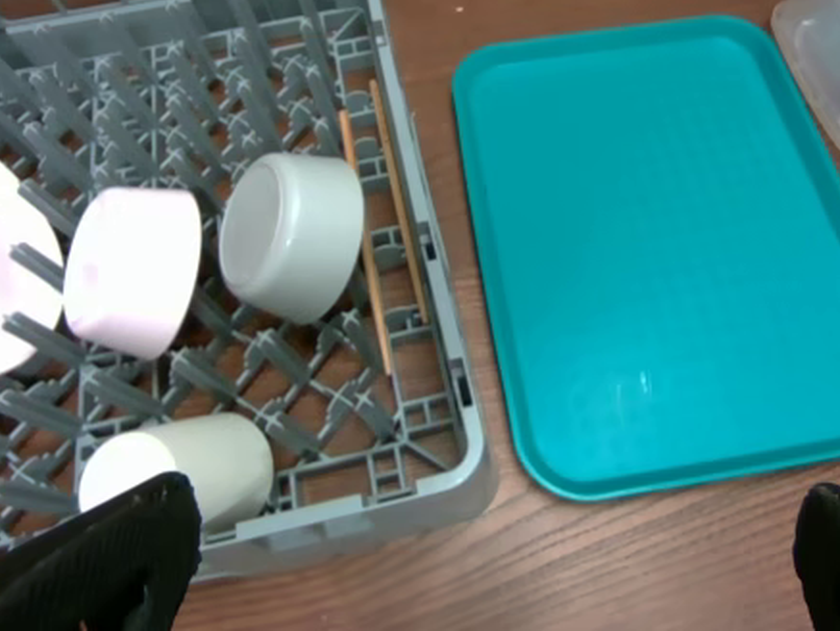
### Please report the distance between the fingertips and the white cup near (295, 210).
Measured at the fingertips, my distance to the white cup near (295, 210) is 321 mm.

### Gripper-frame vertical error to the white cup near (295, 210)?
The up/down offset of the white cup near (295, 210) from the tool axis, in the end effector's frame, is 54 mm down.

